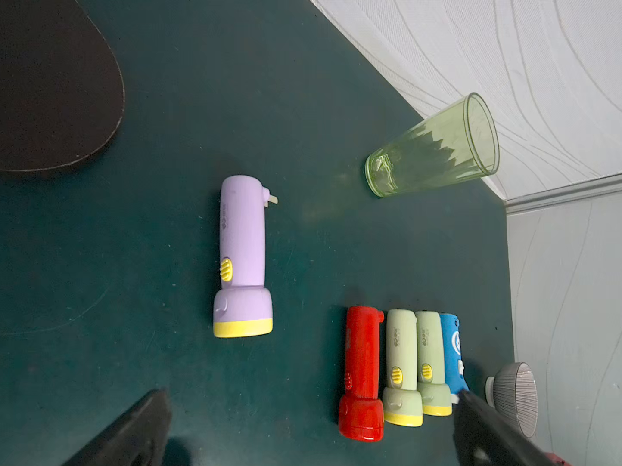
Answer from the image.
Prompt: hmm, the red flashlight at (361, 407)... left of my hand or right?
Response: To grasp the red flashlight at (361, 407), the jaws have to slide right.

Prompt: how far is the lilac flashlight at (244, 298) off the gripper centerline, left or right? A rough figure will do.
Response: Lining my fingers up with the lilac flashlight at (244, 298) takes a sideways move of 2 in to the left.

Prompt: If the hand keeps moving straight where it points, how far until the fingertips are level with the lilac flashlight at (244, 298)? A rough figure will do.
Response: Along the tool axis, the lilac flashlight at (244, 298) sits beyond the tool tip by 4 in.

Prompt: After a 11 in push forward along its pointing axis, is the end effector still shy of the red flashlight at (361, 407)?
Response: no

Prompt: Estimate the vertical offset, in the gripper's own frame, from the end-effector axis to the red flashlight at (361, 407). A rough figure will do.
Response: In the gripper's frame, the vertical correction needed to align with the red flashlight at (361, 407) is 7 in down.

